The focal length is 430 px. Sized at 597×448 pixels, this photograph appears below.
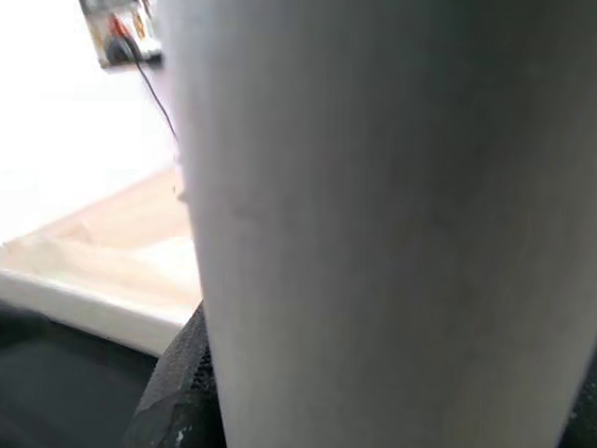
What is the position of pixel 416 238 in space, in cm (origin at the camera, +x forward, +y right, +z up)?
(4.6, 1.3, -0.2)

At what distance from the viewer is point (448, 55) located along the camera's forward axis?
0.038m

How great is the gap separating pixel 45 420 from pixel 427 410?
27.4cm

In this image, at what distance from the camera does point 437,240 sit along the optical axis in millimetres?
46

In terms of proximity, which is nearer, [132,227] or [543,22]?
[543,22]

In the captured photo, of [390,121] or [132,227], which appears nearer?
[390,121]

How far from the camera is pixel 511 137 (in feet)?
0.134

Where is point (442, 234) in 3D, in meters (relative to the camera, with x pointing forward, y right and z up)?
(0.045, 0.015, -0.001)

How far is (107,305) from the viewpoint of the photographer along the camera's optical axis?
0.317 m

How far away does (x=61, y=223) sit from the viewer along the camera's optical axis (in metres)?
0.453

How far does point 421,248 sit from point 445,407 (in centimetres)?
2.3

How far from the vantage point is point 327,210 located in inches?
1.85

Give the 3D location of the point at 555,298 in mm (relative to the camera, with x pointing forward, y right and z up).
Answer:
(50, 30, -9)

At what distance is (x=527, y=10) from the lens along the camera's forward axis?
3.7 centimetres

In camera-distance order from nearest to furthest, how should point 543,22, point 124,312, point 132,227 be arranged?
1. point 543,22
2. point 124,312
3. point 132,227

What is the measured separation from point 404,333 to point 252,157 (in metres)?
0.027

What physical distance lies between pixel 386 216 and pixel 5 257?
455 millimetres

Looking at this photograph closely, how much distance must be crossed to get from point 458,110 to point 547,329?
0.031 metres

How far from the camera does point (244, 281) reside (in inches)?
2.18

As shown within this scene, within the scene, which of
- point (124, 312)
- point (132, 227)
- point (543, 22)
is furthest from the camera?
point (132, 227)

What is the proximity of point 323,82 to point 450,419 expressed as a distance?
4.5cm

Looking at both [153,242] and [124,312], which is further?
[153,242]

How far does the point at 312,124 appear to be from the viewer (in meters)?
0.044
